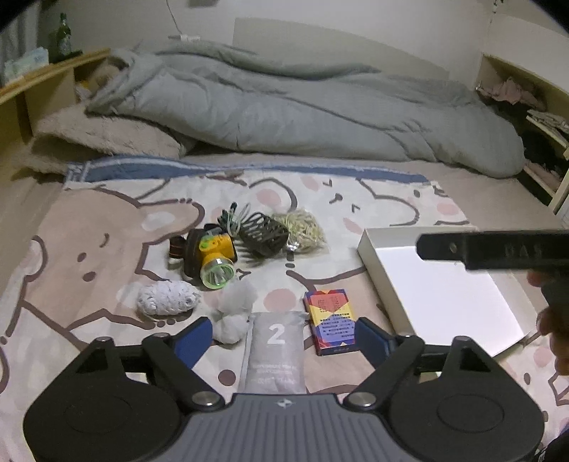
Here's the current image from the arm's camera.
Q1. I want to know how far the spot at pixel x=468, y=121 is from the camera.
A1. Roughly 84.4 centimetres from the viewpoint.

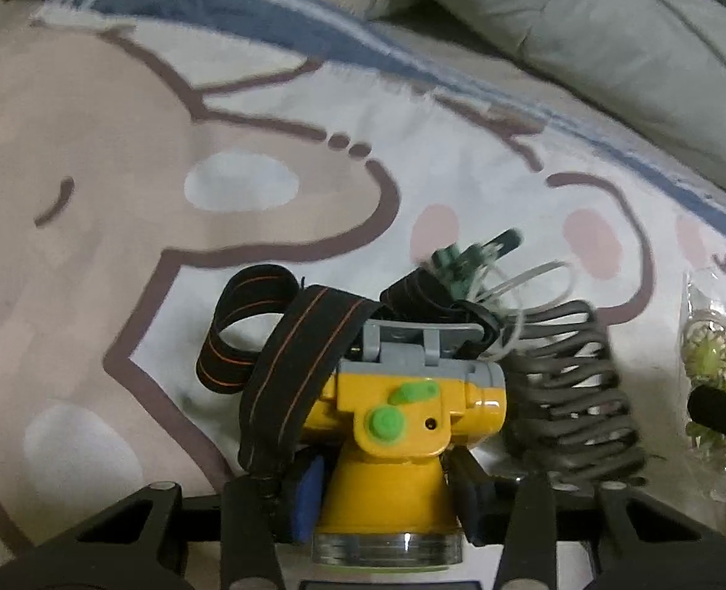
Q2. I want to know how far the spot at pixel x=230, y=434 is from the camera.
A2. Roughly 18.2 centimetres from the viewpoint.

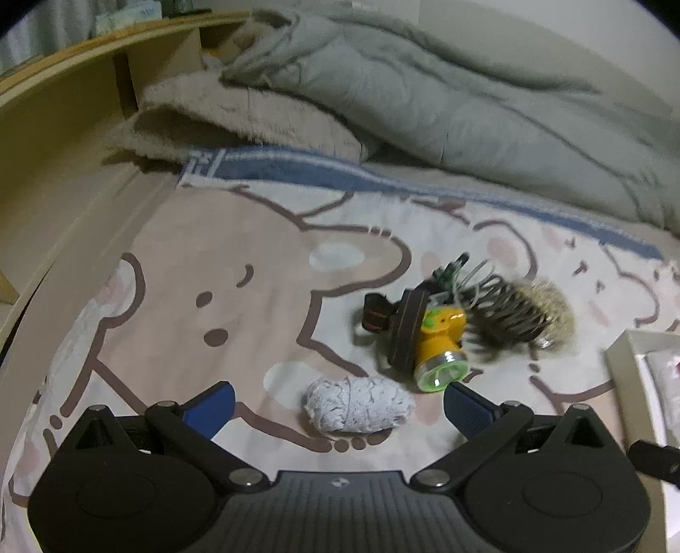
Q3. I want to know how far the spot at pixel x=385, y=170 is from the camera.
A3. Roughly 54.6 centimetres from the viewpoint.

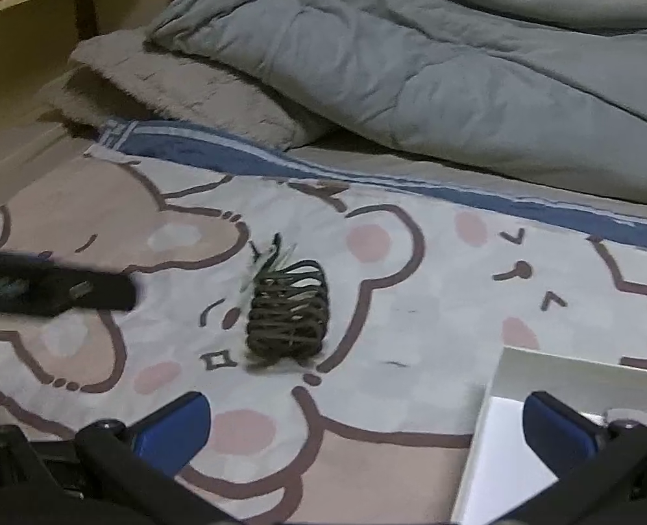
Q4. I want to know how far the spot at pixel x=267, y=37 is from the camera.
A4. Roughly 63.3 centimetres from the viewpoint.

